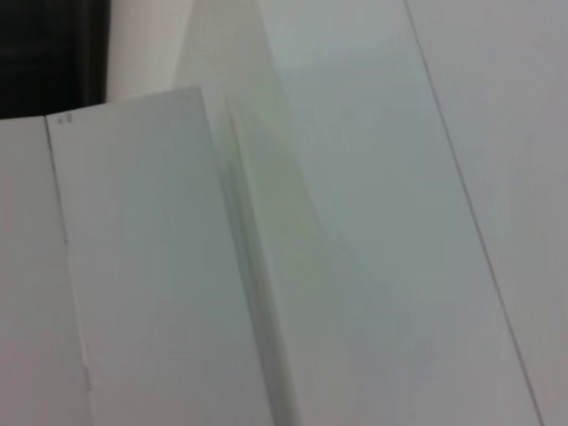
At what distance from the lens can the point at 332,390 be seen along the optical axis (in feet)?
3.359

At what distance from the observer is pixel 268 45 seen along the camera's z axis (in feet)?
3.659

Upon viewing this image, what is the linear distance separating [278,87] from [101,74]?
3219 millimetres

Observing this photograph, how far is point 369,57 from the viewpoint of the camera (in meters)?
0.761

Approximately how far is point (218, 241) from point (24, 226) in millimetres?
425

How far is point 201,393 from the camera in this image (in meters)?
1.284

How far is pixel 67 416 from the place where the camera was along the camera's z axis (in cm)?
126.1

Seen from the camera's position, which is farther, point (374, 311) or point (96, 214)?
point (96, 214)

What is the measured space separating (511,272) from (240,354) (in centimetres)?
84.3

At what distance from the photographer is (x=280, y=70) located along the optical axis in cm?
107.2

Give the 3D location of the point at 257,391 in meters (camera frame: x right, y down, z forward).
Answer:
(-0.055, 0.378, 1.285)

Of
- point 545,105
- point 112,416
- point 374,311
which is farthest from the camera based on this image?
point 112,416

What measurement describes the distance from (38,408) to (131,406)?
0.605ft

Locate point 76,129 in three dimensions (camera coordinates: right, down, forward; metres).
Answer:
(-0.484, -0.196, 1.450)

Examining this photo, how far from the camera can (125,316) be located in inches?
52.32

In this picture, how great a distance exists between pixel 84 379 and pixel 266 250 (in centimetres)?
46.4

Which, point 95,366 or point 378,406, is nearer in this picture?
point 378,406

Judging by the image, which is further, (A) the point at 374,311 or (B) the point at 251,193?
(B) the point at 251,193

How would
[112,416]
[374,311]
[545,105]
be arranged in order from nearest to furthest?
[545,105]
[374,311]
[112,416]

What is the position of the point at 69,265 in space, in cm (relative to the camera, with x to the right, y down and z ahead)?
(-46.8, 11.6, 134.9)

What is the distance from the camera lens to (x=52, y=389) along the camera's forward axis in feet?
4.180

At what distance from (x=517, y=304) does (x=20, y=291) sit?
109.5cm

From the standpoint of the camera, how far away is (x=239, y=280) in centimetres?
136.7
